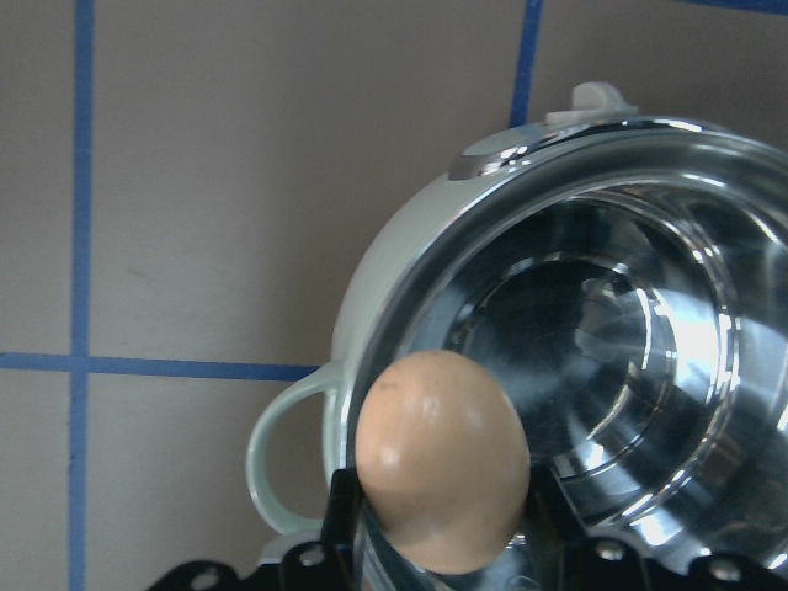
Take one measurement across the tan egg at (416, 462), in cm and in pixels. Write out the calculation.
Real size ~ 4.3 cm
Edge pixels: (356, 462), (528, 462)
Size in pixels = 528 - 356 = 172 px
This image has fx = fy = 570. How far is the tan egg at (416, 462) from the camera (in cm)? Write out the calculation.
Depth = focal length * real size / size in pixels = 570 * 4.3 / 172 = 14.2 cm
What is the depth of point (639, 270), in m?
0.313
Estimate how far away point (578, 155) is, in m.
0.208
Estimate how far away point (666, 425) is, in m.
0.322
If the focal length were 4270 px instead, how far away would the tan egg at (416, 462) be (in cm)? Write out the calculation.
Depth = focal length * real size / size in pixels = 4270 * 4.3 / 172 = 106.8 cm
